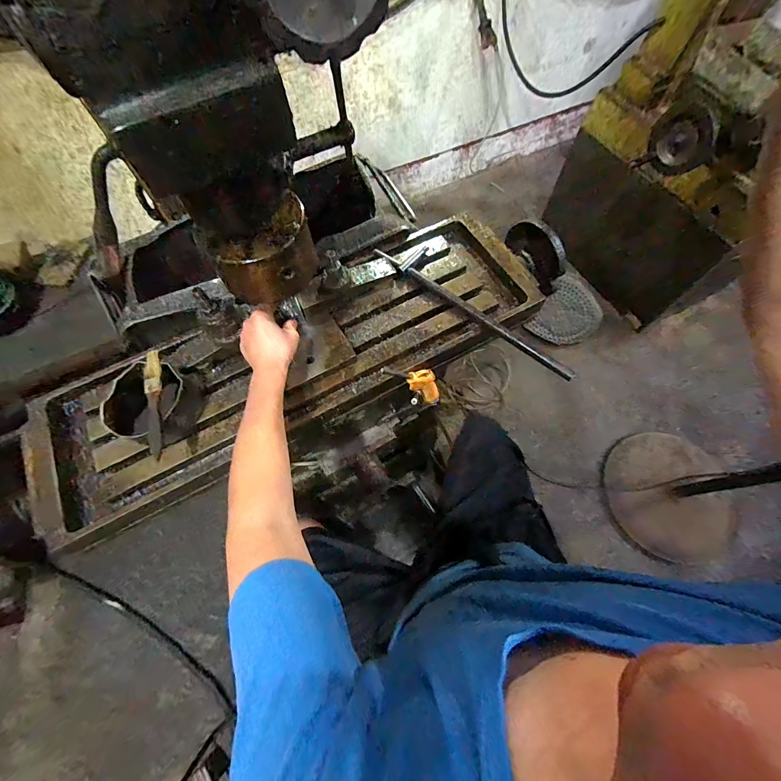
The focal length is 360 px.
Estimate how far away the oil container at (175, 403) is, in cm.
49.3
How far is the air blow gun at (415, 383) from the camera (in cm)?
58.4
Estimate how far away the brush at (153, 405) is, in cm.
47.1
